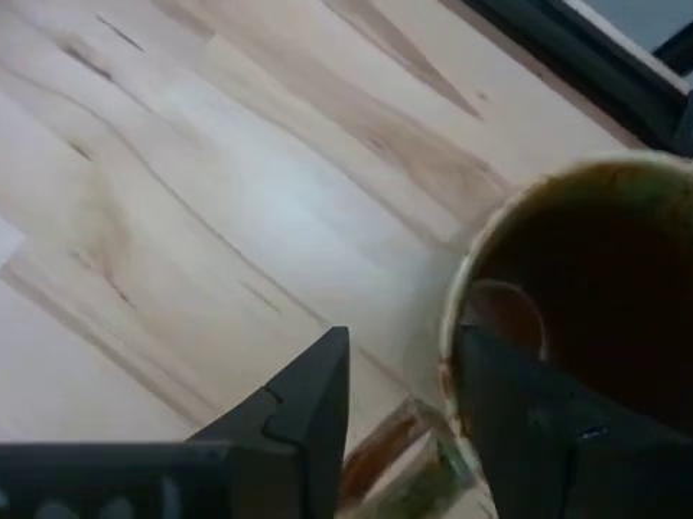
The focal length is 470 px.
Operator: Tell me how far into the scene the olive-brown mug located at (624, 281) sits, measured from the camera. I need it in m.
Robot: approximately 0.165 m
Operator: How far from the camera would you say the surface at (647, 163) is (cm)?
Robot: approximately 11.0 cm
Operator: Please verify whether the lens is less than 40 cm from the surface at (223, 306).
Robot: yes
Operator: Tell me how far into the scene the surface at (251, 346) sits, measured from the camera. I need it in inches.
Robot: approximately 8.4 in
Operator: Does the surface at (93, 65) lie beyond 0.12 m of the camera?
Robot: yes
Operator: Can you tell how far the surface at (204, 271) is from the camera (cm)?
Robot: approximately 21.8 cm
